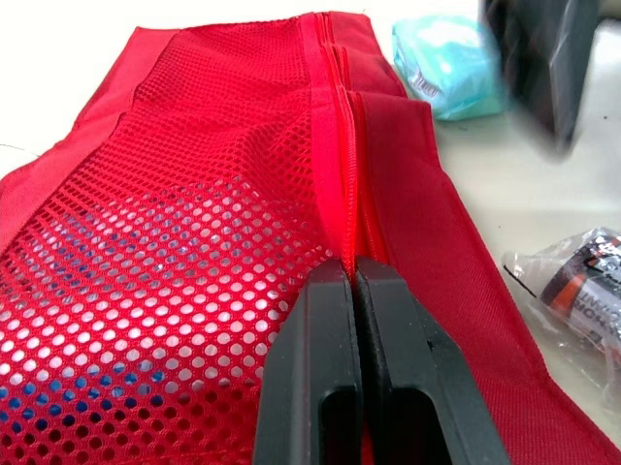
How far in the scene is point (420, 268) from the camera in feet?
0.38

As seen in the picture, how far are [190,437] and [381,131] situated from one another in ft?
0.41

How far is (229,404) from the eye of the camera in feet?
0.27

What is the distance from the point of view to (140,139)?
15.5 centimetres

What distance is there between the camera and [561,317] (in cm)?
12.1

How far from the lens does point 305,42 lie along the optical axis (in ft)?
0.68

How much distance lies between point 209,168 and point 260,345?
0.222 ft

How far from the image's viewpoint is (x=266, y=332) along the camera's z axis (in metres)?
0.09

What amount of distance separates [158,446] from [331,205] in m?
0.08

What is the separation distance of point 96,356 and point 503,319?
0.11 m

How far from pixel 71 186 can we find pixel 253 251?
7.8cm

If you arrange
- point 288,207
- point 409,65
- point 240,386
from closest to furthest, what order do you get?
point 240,386, point 288,207, point 409,65

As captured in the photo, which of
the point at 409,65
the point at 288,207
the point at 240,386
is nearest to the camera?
the point at 240,386

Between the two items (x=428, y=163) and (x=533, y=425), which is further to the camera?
(x=428, y=163)

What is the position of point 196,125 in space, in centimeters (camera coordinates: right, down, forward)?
(-4.9, -4.6, 16.0)

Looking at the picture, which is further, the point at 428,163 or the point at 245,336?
the point at 428,163

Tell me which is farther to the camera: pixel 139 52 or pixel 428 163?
pixel 139 52

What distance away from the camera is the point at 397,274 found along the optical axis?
7.9 centimetres

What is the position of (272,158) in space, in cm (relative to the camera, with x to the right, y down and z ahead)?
(-1.4, -2.7, 13.2)

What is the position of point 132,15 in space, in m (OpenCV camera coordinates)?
(-0.163, -0.198, 0.336)

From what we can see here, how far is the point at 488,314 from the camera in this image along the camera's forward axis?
0.11 meters

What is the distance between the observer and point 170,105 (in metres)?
0.18

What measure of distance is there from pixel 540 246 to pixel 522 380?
0.170 feet
